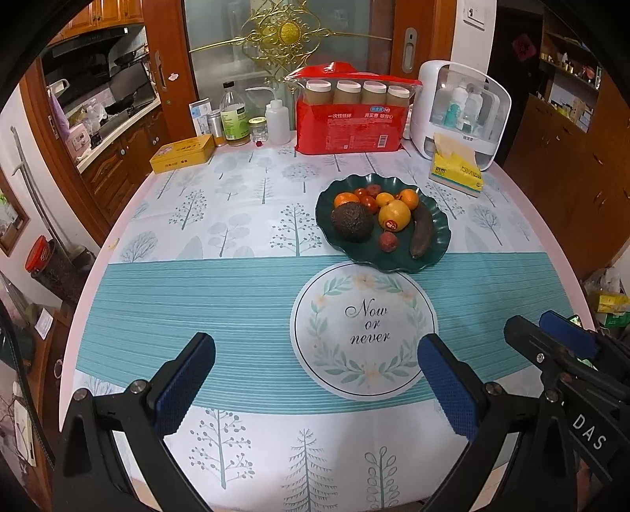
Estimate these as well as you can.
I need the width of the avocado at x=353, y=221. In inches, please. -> 2.3 inches
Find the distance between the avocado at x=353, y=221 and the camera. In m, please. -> 0.348 meters
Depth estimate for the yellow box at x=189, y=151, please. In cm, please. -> 53.8 centimeters
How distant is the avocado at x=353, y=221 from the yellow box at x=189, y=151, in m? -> 0.501 meters
